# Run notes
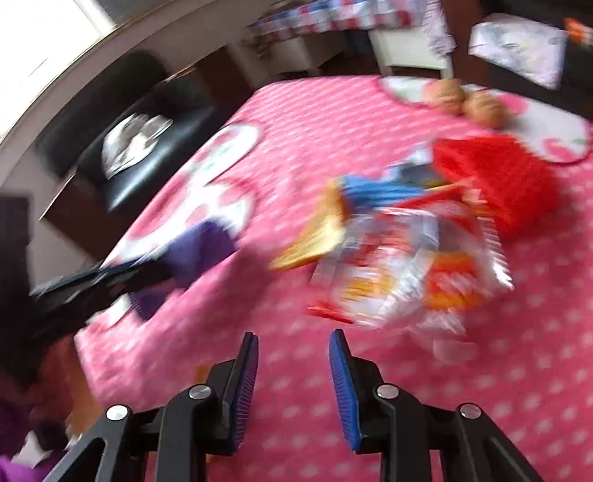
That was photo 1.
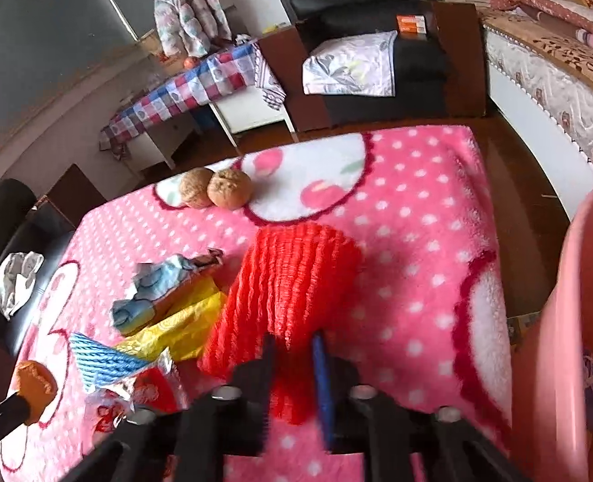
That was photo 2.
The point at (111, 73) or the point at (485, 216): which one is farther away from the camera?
That's the point at (111, 73).
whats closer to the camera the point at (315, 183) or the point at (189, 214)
The point at (315, 183) is closest.
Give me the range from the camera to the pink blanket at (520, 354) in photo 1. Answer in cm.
Estimated at 10.1 cm.
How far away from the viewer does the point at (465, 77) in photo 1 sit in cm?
Somewhere near 95.5 cm.
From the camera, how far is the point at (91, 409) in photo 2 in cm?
The depth is 10.7 cm.
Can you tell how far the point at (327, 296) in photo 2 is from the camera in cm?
It's about 12.5 cm away.
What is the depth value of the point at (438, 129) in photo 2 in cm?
I'd estimate 18.9 cm.
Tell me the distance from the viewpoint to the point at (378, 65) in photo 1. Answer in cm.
That's 147.8 cm.
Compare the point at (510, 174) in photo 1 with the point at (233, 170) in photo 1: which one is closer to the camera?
I'd say the point at (510, 174) in photo 1.
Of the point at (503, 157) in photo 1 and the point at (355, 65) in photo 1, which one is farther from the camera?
The point at (355, 65) in photo 1 lies farther out.
